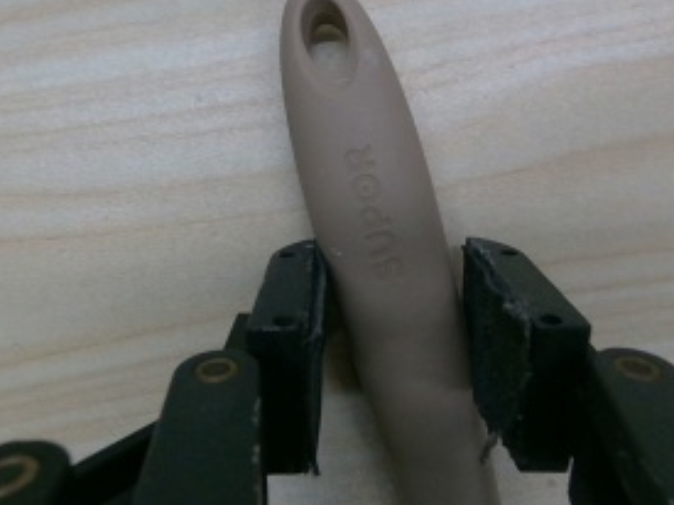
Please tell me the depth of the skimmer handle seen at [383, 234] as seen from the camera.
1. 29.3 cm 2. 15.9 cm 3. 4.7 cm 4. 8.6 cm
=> 4. 8.6 cm
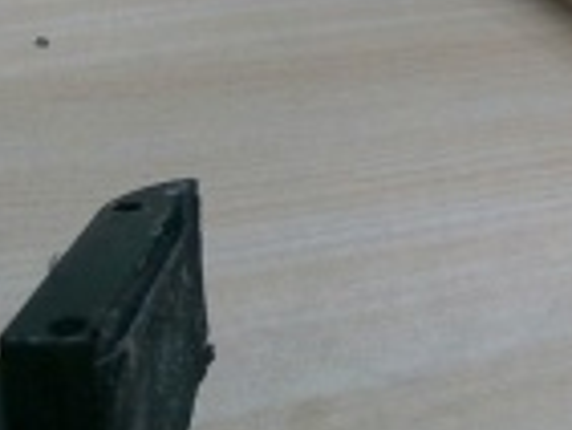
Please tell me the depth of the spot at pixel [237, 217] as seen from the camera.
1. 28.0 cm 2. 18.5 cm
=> 2. 18.5 cm
